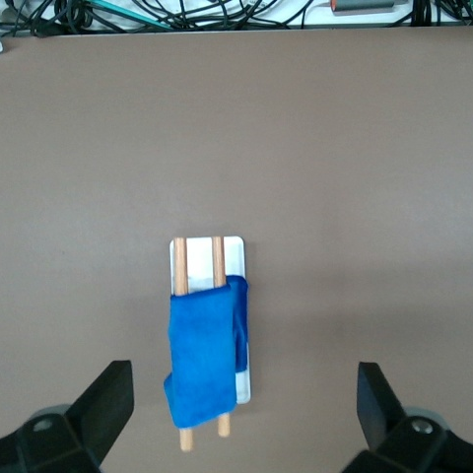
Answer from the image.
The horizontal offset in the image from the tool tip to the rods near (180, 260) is 3.5 inches to the left.
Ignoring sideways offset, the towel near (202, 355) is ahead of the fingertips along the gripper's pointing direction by 10.3 inches.
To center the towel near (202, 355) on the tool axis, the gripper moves 2.6 inches to the left and 3.6 inches down.
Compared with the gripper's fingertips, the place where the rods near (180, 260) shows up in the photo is higher.
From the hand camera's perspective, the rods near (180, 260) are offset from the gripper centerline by 0.6 inches up.
